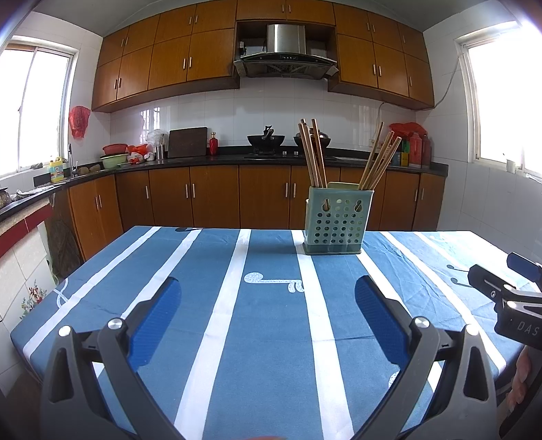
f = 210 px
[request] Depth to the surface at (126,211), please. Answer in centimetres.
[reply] The surface at (126,211) has a depth from the camera of 160.6 centimetres.
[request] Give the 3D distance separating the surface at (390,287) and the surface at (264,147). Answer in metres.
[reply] The distance of the surface at (390,287) from the surface at (264,147) is about 1.557 metres.
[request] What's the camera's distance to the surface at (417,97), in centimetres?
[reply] Looking through the camera, the surface at (417,97) is about 146.3 centimetres away.
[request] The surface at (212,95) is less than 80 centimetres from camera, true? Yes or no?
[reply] no
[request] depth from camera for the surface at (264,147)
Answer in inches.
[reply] The range from the camera to the surface at (264,147) is 65.8 inches.
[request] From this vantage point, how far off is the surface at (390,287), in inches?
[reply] The depth of the surface at (390,287) is 12.4 inches.
